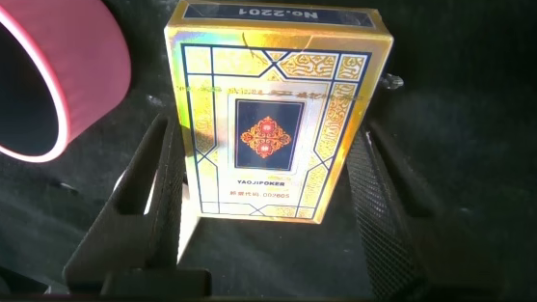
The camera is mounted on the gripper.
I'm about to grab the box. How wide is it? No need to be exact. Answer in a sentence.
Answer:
I'd say 67 mm.
